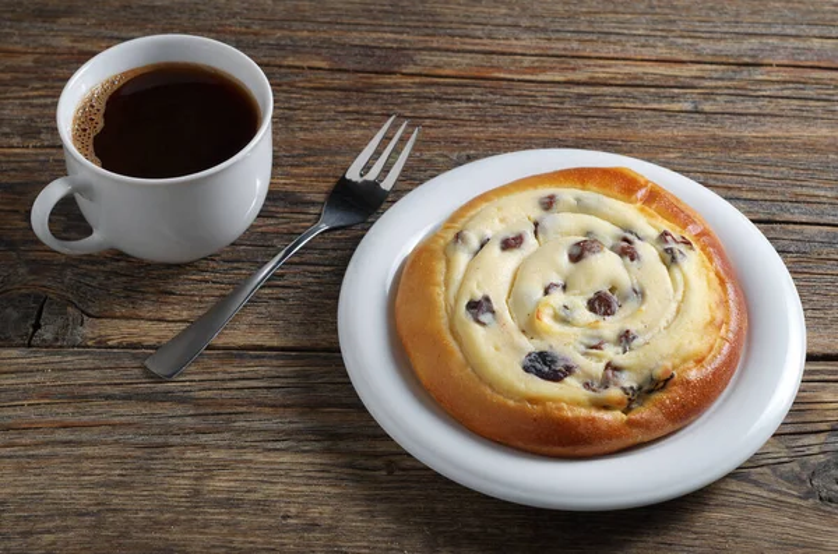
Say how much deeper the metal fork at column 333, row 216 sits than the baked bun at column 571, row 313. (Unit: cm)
10.0
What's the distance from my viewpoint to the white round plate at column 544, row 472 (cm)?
54.7
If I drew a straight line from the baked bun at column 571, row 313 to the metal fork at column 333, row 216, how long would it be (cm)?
14.5
